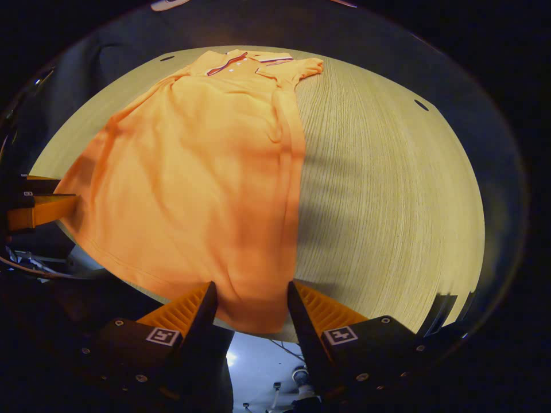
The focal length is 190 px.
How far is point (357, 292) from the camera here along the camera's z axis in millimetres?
130

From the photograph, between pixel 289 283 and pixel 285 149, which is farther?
pixel 285 149

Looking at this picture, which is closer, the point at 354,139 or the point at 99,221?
the point at 99,221

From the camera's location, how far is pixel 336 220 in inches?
5.91

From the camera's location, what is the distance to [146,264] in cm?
12.2

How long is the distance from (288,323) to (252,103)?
26.1cm

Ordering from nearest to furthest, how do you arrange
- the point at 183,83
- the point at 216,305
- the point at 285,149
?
the point at 216,305 < the point at 285,149 < the point at 183,83

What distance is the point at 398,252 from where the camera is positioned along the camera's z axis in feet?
0.476

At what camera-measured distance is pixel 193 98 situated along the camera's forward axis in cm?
19.0

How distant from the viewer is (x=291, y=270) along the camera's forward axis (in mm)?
133

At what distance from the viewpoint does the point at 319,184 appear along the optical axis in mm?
161

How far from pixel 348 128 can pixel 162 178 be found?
0.716 feet

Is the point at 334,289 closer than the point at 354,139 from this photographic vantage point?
Yes

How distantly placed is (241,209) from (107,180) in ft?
0.533

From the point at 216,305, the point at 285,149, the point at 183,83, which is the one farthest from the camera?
the point at 183,83

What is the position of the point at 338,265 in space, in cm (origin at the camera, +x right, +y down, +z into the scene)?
(5.3, 5.3, 13.7)

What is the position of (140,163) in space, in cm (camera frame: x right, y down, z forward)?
(-13.9, -5.3, 15.1)

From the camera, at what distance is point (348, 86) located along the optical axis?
25.6cm

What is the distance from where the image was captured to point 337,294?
5.07 inches

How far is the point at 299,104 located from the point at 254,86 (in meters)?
0.073

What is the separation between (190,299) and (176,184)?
0.111 metres

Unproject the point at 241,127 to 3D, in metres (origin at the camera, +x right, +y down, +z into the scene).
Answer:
(-0.032, -0.094, 0.175)

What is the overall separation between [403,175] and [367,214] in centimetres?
8.9
